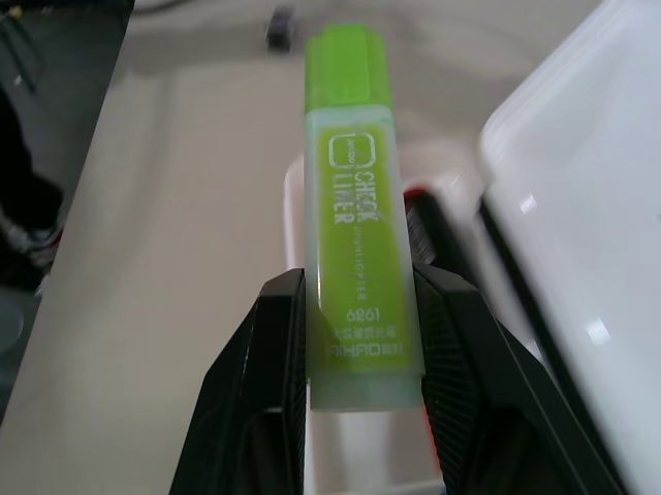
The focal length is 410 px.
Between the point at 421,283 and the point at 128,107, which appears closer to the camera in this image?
the point at 421,283

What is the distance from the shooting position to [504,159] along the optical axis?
0.612 feet

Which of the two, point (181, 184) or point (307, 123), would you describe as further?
point (181, 184)

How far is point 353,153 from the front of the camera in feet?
0.338

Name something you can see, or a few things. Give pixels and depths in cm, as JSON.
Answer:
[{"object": "lime-green highlighter", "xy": [356, 217], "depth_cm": 9.5}]

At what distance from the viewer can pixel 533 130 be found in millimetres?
180

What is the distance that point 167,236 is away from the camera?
211mm

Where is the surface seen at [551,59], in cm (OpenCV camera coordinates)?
(9.6, -7.9, 16.9)

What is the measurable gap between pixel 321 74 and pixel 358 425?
11.9 centimetres

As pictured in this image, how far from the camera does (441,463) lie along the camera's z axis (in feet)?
0.249

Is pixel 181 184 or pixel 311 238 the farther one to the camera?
pixel 181 184

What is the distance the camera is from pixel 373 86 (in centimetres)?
11.2

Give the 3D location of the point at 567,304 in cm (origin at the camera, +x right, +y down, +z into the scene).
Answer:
(9.4, 2.2, 15.6)

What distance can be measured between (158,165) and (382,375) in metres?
0.213

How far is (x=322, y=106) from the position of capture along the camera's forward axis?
0.110 meters

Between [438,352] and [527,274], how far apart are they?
0.112m

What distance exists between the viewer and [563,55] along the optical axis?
0.541ft
